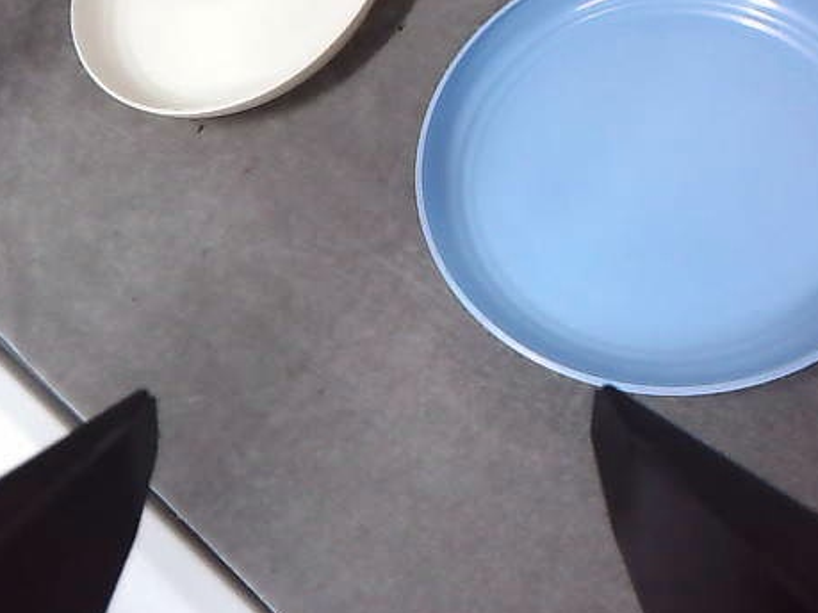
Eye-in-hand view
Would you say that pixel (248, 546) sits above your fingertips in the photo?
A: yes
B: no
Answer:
B
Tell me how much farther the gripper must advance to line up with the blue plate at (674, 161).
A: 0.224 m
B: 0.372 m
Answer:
A
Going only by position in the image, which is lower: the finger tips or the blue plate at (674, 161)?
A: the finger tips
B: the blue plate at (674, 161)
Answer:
A
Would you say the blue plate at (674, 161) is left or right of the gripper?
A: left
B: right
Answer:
B
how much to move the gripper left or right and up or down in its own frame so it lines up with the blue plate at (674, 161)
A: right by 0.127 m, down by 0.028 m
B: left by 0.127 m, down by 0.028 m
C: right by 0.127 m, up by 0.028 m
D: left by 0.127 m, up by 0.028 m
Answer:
A
